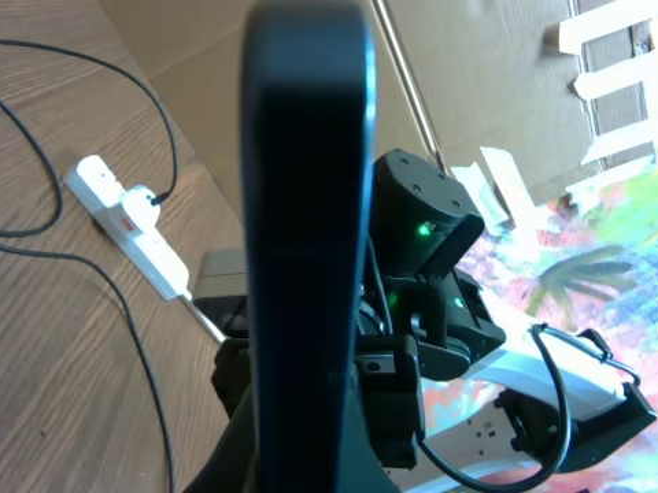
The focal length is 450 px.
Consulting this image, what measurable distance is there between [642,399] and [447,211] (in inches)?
12.48

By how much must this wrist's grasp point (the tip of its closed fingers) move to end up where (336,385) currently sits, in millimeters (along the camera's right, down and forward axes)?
(7, -15, -36)

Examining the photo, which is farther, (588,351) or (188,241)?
(188,241)

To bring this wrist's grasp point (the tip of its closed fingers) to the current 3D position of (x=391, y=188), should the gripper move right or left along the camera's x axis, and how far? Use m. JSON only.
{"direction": "right", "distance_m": 0.038}

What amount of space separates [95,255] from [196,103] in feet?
1.536

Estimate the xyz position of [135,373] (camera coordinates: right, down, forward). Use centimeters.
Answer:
(-21.4, 14.0, 47.9)

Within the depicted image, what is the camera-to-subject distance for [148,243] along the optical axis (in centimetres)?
55.8

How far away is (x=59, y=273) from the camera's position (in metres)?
0.435

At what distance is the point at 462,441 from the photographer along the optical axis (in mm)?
503

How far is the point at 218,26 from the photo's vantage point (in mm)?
796

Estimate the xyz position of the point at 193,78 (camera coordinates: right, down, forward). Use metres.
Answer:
(-0.259, -0.321, 0.838)

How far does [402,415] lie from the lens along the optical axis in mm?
213

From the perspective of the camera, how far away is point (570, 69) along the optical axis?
0.863m

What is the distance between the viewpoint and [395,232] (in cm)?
24.2

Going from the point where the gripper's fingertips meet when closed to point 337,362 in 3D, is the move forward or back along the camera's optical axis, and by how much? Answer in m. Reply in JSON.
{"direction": "back", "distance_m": 0.038}

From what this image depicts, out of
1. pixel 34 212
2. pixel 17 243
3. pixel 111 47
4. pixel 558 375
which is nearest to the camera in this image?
pixel 558 375

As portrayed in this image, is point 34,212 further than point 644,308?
No

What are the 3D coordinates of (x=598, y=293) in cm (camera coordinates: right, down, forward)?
(67.9, 12.0, 115.5)

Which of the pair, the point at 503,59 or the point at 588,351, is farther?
the point at 503,59

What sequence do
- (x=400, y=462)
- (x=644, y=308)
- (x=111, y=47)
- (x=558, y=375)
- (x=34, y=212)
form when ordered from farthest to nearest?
1. (x=644, y=308)
2. (x=111, y=47)
3. (x=34, y=212)
4. (x=558, y=375)
5. (x=400, y=462)

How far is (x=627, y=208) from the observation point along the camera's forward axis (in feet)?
3.380

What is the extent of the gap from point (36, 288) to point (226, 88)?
570 mm

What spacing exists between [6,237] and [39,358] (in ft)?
0.380

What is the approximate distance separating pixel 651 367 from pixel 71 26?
160.9cm

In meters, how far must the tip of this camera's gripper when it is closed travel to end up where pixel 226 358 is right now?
0.141

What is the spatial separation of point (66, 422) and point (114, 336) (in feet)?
0.369

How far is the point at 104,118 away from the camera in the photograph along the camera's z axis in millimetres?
630
